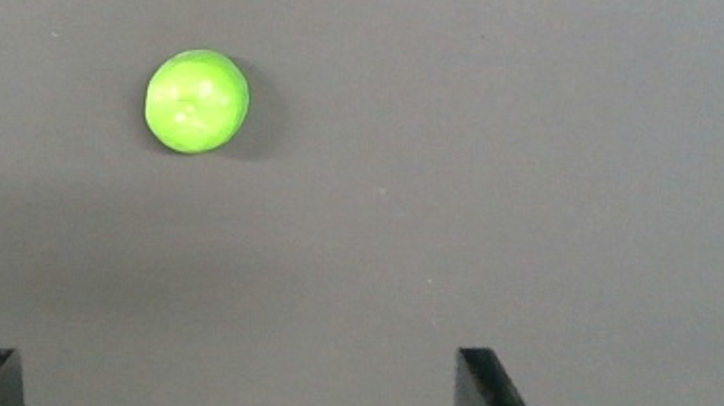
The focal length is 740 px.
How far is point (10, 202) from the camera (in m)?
0.62
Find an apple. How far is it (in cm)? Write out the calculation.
Pixel: (198, 100)
Edges: (144, 102), (249, 102)
Size in the image = 249 - 144 = 105 px
Physical size: about 7.8 cm
Depth = focal length * physical size / size in the image = 740 * 7.8 / 105 = 55.0 cm
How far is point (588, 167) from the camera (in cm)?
60.0
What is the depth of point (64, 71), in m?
0.60
